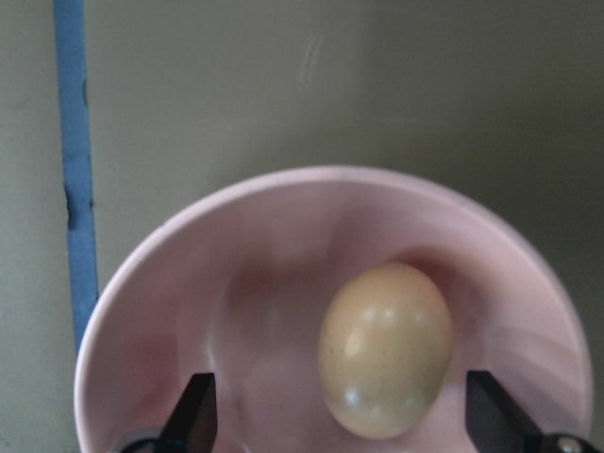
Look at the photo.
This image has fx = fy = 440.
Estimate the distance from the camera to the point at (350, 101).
The camera is 148 mm from the point at (350, 101).
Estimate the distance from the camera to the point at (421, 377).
The camera is 130 mm from the point at (421, 377).
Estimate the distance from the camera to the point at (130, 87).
The camera is 148 mm from the point at (130, 87).
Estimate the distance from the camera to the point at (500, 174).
The camera is 154 mm from the point at (500, 174).
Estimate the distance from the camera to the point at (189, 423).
The camera is 116 mm from the point at (189, 423).
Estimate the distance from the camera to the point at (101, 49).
The camera is 146 mm from the point at (101, 49).
